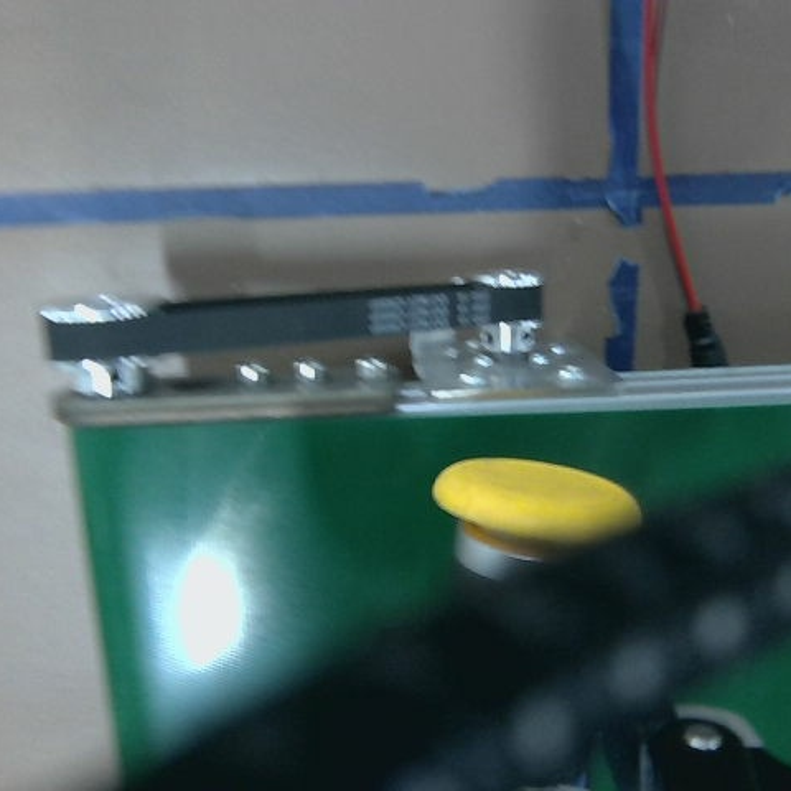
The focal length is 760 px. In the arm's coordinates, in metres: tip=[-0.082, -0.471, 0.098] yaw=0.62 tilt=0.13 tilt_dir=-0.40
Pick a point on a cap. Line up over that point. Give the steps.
Cap: pixel (538, 500)
Where the gripper would land: (458, 495)
Gap right in the image: about 0.010 m
Gap up in the image: about 0.035 m
Image right, in the arm's axes = (cos(yaw), sin(yaw)) = (cos(0.62), sin(0.62)) = (0.814, 0.581)
Image up, in the arm's axes = (-sin(yaw), cos(yaw)) = (-0.581, 0.814)
Move = gap right * image right + gap up * image up = 0.010 * (0.814, 0.581) + 0.035 * (-0.581, 0.814) = (-0.012, 0.034) m
New position = tip + move = (-0.082, -0.471) + (-0.012, 0.034) = (-0.094, -0.437) m
Length of the move = sqrt((-0.012)^2 + 0.034^2) = 0.036 m
Lined up to begin with (within 0.02 m)? 0.036 >= 0.02, so no
